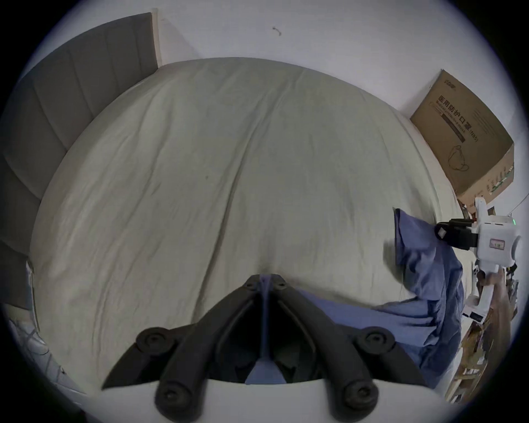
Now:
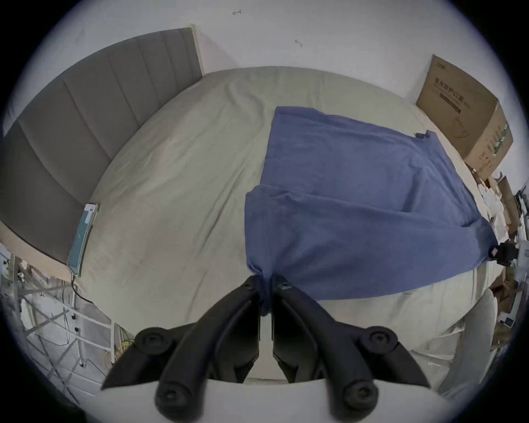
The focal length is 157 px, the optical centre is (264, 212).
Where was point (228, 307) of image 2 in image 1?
on the gripper
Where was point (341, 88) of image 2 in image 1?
[319, 92]
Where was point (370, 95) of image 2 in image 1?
[359, 105]
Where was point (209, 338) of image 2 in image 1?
on the gripper
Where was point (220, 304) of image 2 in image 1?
on the gripper
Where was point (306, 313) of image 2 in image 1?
on the gripper
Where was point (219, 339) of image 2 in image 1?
on the gripper
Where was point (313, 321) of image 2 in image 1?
on the gripper
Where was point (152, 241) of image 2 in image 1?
out of view
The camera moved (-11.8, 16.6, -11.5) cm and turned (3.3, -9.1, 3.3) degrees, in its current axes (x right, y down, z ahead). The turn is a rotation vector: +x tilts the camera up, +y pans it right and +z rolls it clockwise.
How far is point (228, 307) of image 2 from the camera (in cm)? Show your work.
In image 1: it moves with the camera, so can't triangulate
Depth ~ 6.8 cm
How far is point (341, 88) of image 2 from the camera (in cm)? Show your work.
In image 1: (319, 92)
Lens distortion: too large to triangulate
Depth ~ 44.8 cm
